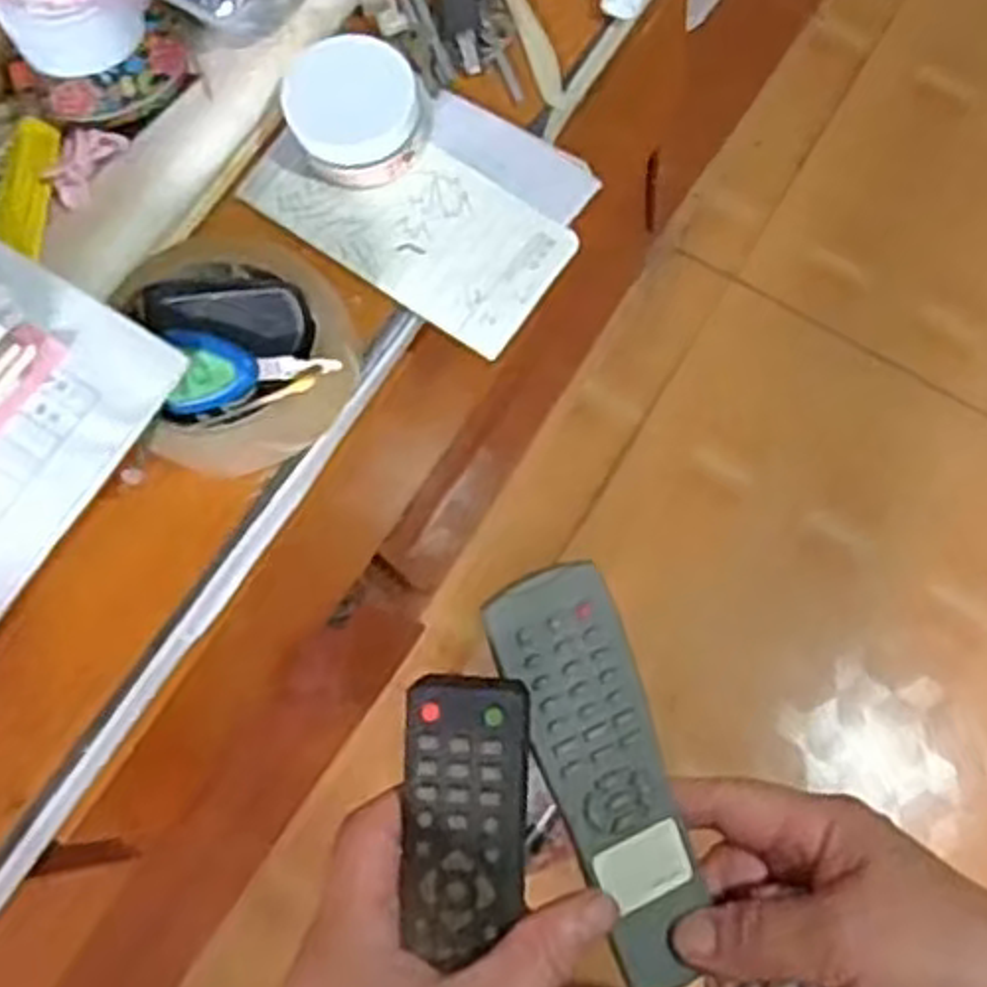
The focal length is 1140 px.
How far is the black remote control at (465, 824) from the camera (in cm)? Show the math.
Opposite edges: (467, 675), (458, 971)
Real span across the line of sight ≈ 9.4 cm
Span in the image = √((467 − 458)² + (971 − 675)²) = 296 px
Distance = focal length × real span ÷ span in the image = 1140 × 9.4 ÷ 296 = 36.2 cm
